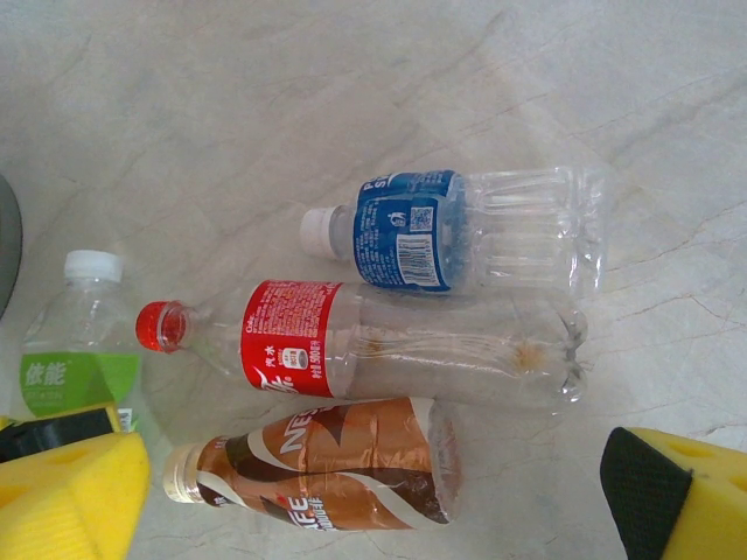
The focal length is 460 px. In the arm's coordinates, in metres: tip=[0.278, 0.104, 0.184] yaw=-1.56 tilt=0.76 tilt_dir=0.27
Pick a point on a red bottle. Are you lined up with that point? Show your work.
Red bottle: pixel (351, 350)
Going straight down, the gripper lands at: (437, 429)
Error right in the image ≈ -0.041 m
Error up in the image ≈ 0.036 m
Image right, in the arm's axes = (cos(yaw), sin(yaw)) = (cos(-1.56), sin(-1.56)) = (0.011, -1.000)
Image up, in the arm's axes = (-sin(yaw), cos(yaw)) = (1.000, 0.011)
Move = error right × image right + error up × image up = -0.041 × (0.011, -1.000) + 0.036 × (1.000, 0.011) = (0.036, 0.041) m
Goal = tip + move = (0.278, 0.104) + (0.036, 0.041) = (0.314, 0.145) m
Length of the move = √(0.036² + 0.041²) = 0.055 m
Lined up (within 0.02 m)? 0.055 ≥ 0.02, so no
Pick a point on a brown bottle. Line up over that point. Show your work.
Brown bottle: pixel (322, 473)
Going straight down, the gripper lands at: (437, 429)
Error right in the image ≈ -0.052 m
Error up in the image ≈ -0.019 m
Image right, in the arm's axes = (cos(yaw), sin(yaw)) = (cos(-1.56), sin(-1.56)) = (0.011, -1.000)
Image up, in the arm's axes = (-sin(yaw), cos(yaw)) = (1.000, 0.011)
Move = error right × image right + error up × image up = -0.052 × (0.011, -1.000) + (-0.019) × (1.000, 0.011) = (-0.020, 0.052) m
Goal = tip + move = (0.278, 0.104) + (-0.020, 0.052) = (0.258, 0.156) m
Length of the move = √((-0.020)² + 0.052²) = 0.056 m
Lined up before moving (within 0.02 m)? 0.056 ≥ 0.02, so no
